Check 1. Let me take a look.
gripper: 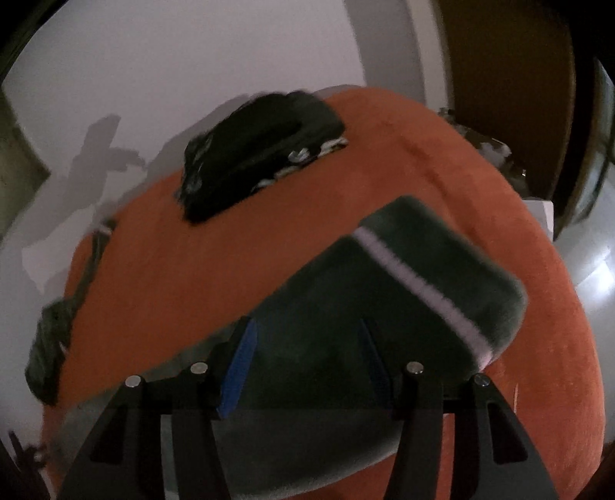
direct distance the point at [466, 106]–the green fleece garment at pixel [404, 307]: 0.933 m
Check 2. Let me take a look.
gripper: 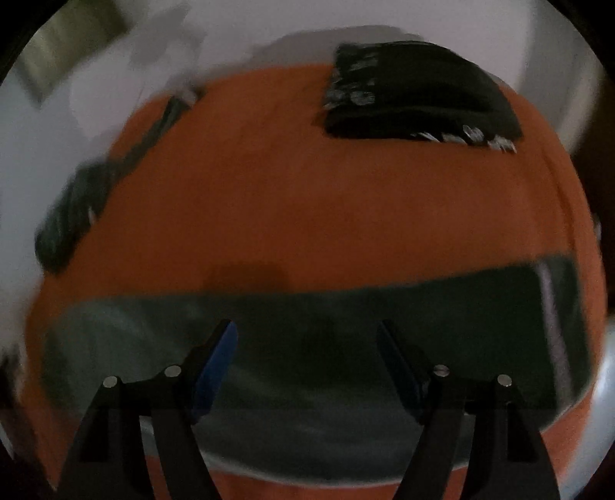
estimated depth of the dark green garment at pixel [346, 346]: 0.207 m
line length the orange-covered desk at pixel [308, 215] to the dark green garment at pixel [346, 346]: 0.156 m
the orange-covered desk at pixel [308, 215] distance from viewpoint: 0.281 m
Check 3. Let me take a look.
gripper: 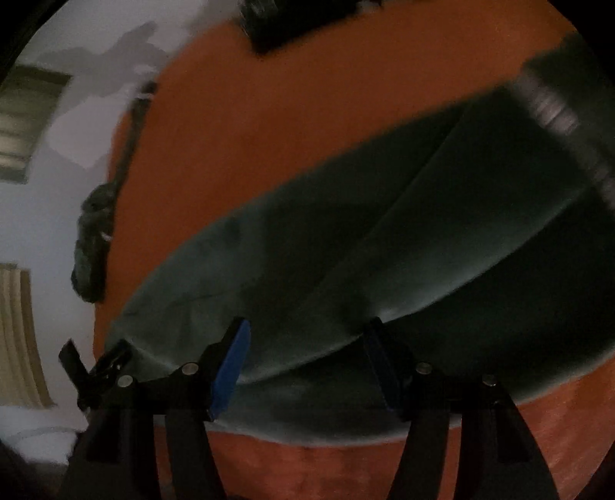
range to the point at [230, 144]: 0.228 m
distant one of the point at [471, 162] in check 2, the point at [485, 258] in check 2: the point at [471, 162] in check 2
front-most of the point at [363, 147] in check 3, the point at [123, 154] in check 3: the point at [363, 147] in check 3
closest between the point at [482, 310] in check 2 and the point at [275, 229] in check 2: the point at [482, 310] in check 2
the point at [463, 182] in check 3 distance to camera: 0.114 m
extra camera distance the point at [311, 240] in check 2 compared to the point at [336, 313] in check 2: 0.044 m
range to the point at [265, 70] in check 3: 0.216 m
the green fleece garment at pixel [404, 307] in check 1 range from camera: 0.179 m
